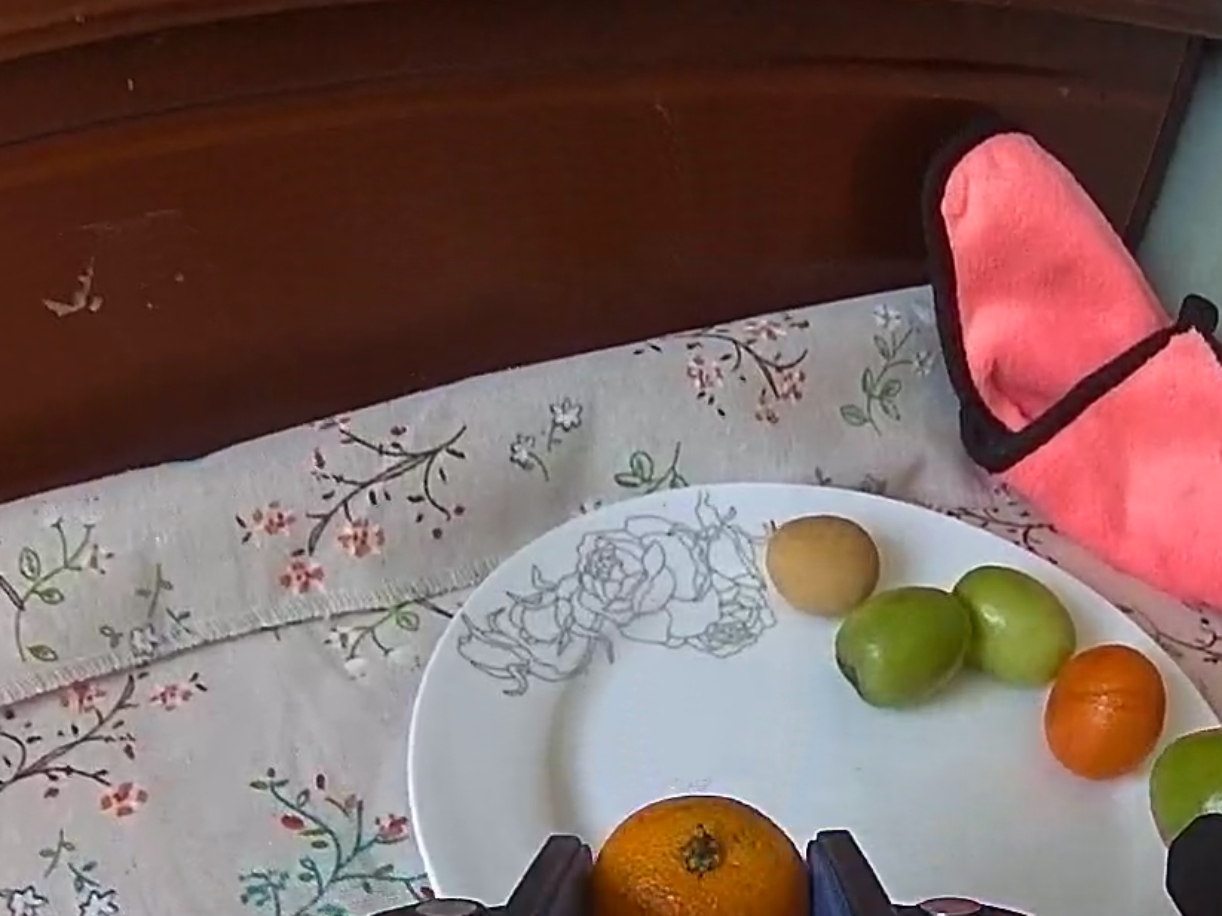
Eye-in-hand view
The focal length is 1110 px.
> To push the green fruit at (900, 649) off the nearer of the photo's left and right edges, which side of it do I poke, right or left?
Left
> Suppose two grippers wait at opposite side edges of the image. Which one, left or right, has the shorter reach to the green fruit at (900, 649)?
Right
